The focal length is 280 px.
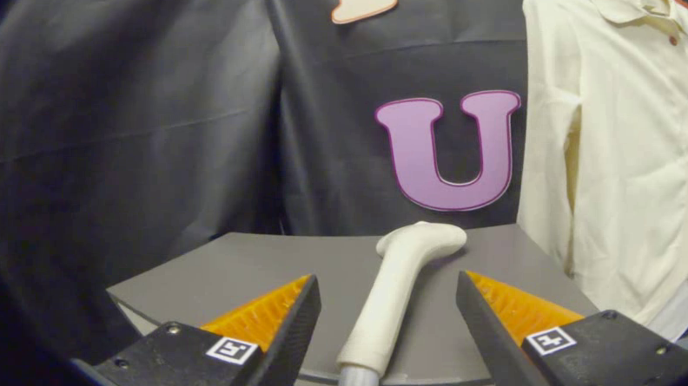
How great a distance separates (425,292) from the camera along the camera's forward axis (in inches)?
10.04

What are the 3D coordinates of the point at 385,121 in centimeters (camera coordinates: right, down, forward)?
(8.8, -17.9, 60.0)

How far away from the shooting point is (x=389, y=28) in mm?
521

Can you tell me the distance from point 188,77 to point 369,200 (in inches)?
19.71

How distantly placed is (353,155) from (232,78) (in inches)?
13.10

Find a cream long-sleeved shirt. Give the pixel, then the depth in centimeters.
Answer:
(626, 141), 16.7 centimeters

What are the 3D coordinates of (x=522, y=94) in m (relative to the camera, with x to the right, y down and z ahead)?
(0.371, -0.234, 0.477)

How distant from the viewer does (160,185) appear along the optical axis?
1.305 ft

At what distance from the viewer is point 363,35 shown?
0.544m

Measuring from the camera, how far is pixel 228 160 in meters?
0.491

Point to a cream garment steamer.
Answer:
(395, 288)

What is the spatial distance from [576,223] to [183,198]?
55.4 centimetres

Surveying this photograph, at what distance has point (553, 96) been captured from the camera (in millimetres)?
209

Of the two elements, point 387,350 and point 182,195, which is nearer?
point 387,350

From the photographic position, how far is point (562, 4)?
0.174 metres

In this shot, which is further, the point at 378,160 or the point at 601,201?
the point at 378,160

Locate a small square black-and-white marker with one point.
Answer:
[232, 350]

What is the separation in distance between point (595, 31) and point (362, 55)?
487 millimetres

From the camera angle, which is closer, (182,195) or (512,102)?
(182,195)

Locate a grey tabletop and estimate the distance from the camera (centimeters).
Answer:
[244,271], 33.8 centimeters

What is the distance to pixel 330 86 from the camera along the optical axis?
60.4 centimetres
